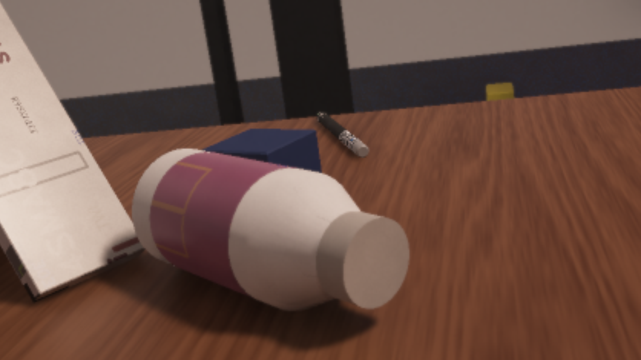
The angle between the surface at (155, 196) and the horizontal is 57 degrees.
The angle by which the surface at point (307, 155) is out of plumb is 0 degrees.
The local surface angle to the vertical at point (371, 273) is 0 degrees.
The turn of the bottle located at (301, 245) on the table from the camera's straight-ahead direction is 39 degrees.
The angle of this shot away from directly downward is 74 degrees.
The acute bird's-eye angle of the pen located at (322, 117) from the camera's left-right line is 78 degrees.
